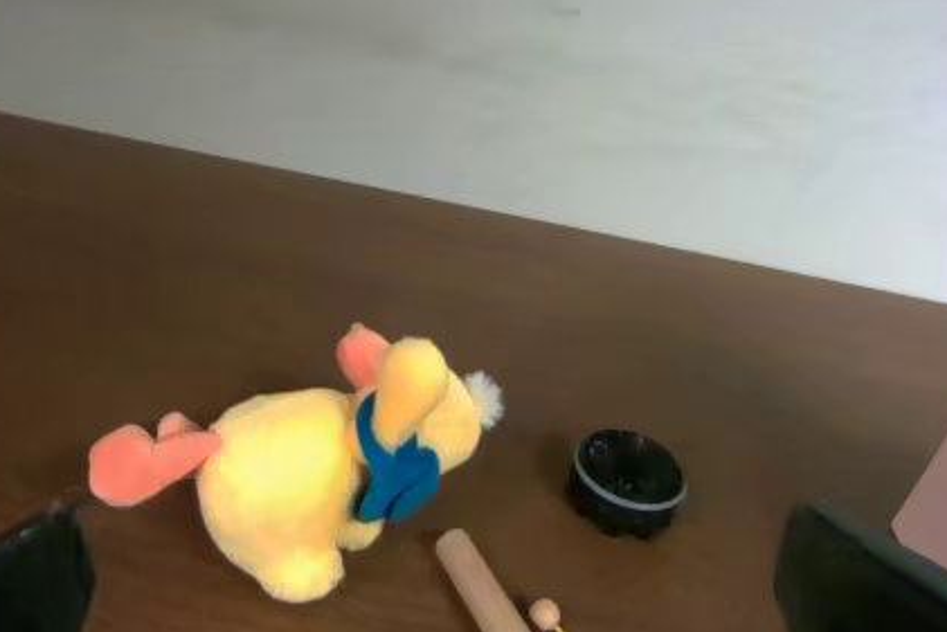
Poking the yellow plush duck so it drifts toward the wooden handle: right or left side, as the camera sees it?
Left.
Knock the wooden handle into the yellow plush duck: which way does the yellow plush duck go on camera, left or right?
Left.
